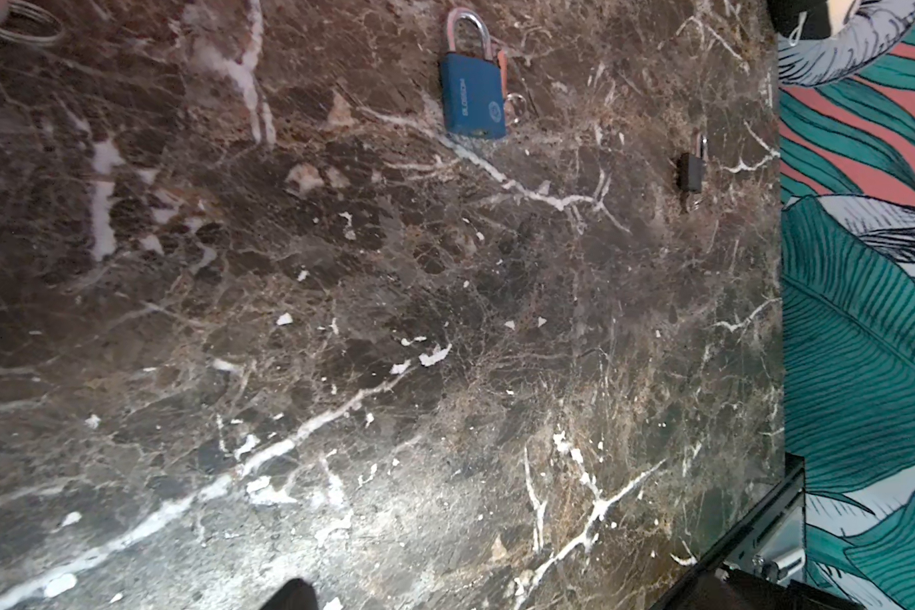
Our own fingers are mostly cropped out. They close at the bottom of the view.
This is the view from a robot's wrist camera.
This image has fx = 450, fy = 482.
Align with the silver shackle @ (466, 14): left or right?
left
What is the full left/right, up/down, forward/back move of the jaws toward the blue padlock @ (470, 74)? (Unit: centimetres)
1.4 left, 10.1 up, 21.5 forward
Could you work out how far sideways the hand needs to shift to line up with the small black padlock @ (692, 164)? (Unit: centimetres)
17.8 right
